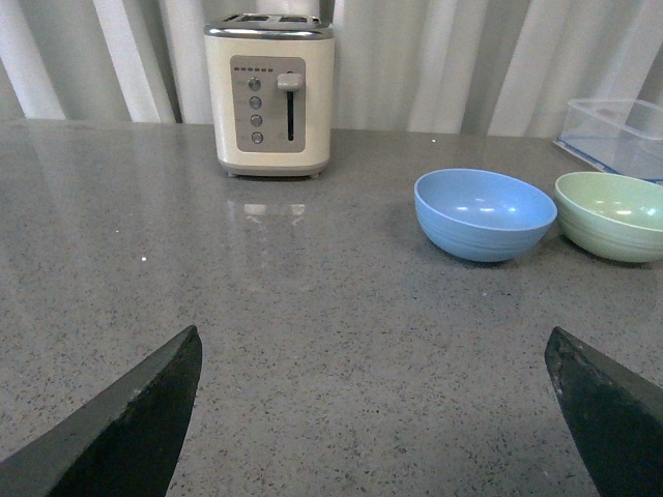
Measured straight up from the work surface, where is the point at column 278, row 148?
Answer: roughly 2.0 inches
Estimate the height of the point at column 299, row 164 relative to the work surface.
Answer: roughly 1.2 inches
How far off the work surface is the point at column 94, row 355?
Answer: roughly 0.0 inches
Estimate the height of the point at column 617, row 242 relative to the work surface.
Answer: roughly 1.4 inches
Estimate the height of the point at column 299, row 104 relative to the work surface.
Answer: roughly 4.1 inches
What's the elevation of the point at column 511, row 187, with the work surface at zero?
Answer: roughly 2.0 inches
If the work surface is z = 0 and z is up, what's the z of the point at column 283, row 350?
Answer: roughly 0.0 inches
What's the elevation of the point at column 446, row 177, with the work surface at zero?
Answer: roughly 2.1 inches
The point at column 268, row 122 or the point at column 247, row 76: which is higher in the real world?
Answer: the point at column 247, row 76
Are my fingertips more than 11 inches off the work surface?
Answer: no
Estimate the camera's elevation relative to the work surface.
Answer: roughly 8.5 inches
